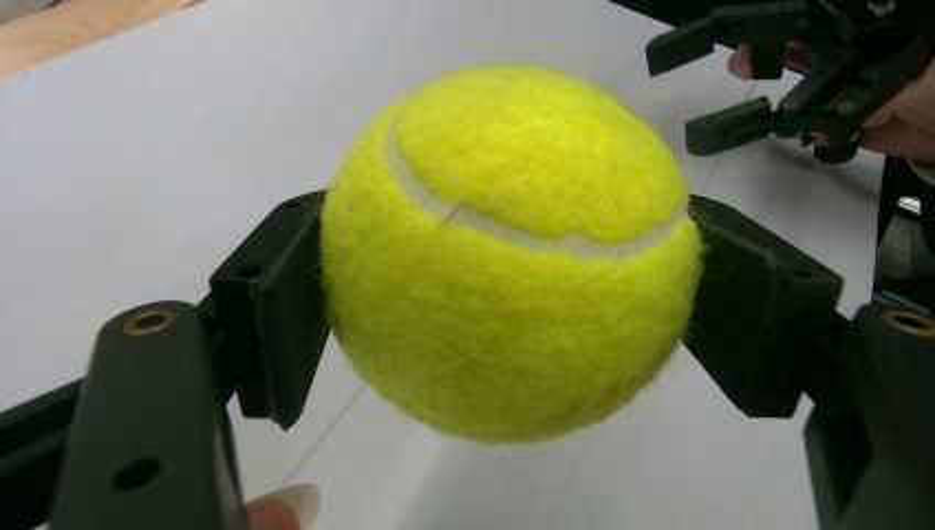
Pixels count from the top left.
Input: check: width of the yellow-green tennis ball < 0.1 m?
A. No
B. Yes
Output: B. Yes
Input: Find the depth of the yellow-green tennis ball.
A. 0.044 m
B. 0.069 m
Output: B. 0.069 m
